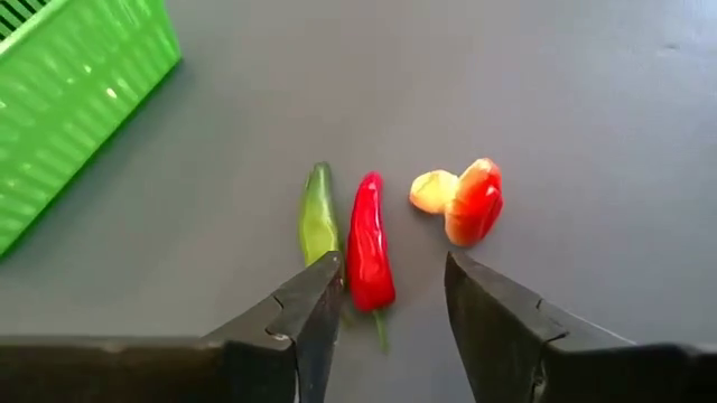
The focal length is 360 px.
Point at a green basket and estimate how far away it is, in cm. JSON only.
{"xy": [67, 101], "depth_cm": 13.6}
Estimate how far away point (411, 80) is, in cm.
16.5
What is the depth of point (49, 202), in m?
0.151
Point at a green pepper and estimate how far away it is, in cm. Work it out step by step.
Pixel: (317, 216)
Edge pixels: (298, 217), (333, 211)
Span in pixels = √((333 - 298)² + (217 - 211)²) = 36 px
Real span ≈ 1.3 cm
Depth = focal length · real span / span in pixels = 360 · 1.3 / 36 = 13.0 cm
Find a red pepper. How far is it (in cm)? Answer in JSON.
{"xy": [368, 242], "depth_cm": 12.1}
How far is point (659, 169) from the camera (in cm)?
13.6
